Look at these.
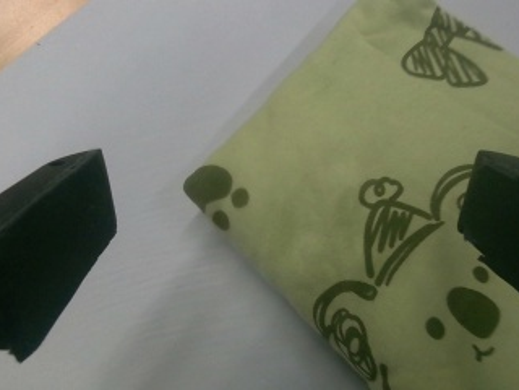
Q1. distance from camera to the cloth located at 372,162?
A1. About 12.3 centimetres

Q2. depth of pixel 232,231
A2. About 13.0 centimetres

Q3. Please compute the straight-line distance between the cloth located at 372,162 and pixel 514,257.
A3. About 5.6 centimetres

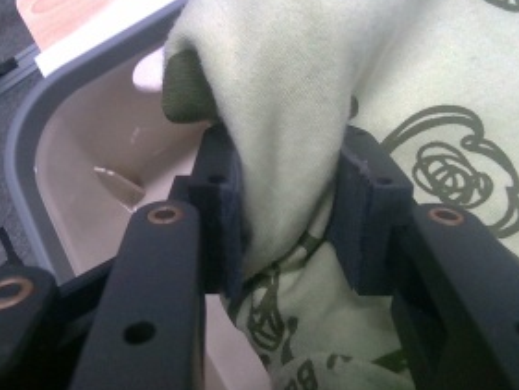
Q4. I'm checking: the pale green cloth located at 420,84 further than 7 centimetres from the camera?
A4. Yes

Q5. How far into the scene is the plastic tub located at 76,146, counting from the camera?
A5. About 17.7 centimetres

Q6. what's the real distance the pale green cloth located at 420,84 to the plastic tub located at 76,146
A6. About 14.2 centimetres

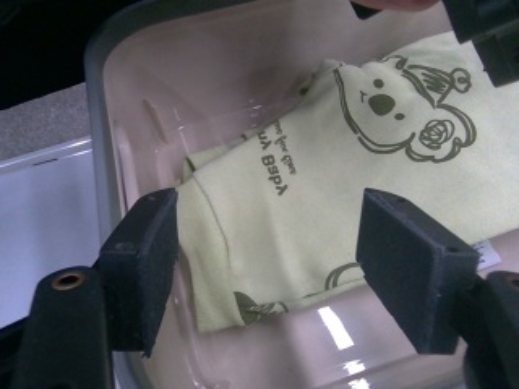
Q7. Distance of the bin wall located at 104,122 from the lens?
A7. About 14.3 centimetres

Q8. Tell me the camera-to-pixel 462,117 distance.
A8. About 19.4 centimetres

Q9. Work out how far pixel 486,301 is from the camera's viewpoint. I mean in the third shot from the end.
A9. About 10.8 centimetres

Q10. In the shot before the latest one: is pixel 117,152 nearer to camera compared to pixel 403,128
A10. No

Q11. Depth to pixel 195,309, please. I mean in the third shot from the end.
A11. About 14.4 centimetres

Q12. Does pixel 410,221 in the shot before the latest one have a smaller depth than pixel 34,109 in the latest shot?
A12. Yes

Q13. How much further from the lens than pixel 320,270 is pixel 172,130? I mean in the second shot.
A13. About 10.4 centimetres

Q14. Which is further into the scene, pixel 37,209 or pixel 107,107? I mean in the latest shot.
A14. Pixel 37,209

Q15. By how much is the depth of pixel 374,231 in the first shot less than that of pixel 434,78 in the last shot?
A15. 9.3 centimetres

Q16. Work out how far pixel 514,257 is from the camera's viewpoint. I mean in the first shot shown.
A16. About 7.5 centimetres

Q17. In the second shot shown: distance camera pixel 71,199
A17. About 16.9 centimetres

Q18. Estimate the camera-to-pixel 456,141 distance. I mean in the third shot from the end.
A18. About 12.7 centimetres

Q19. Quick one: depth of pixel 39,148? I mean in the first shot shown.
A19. About 17.3 centimetres

